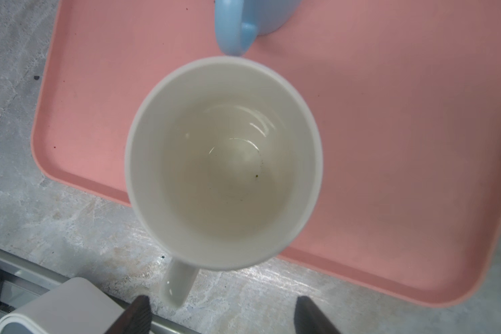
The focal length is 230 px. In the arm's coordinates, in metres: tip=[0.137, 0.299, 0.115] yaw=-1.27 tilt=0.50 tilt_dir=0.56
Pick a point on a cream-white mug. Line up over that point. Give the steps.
Cream-white mug: at (224, 163)
Going straight down, the gripper lands at: (242, 244)
Offset right in the image ≈ -0.016 m
Offset up in the image ≈ 0.065 m
Image right, in the arm's axes = (cos(yaw), sin(yaw)) = (cos(-1.27), sin(-1.27)) = (0.296, -0.955)
Image up, in the arm's axes = (-sin(yaw), cos(yaw)) = (0.955, 0.296)
Move = offset right × image right + offset up × image up = -0.016 × (0.296, -0.955) + 0.065 × (0.955, 0.296) = (0.057, 0.035) m
New position = tip + move = (0.137, 0.299) + (0.057, 0.035) = (0.194, 0.334) m
Distance to move = √(0.057² + 0.035²) = 0.067 m
Lined up before moving (within 0.02 m)? 0.067 ≥ 0.02, so no
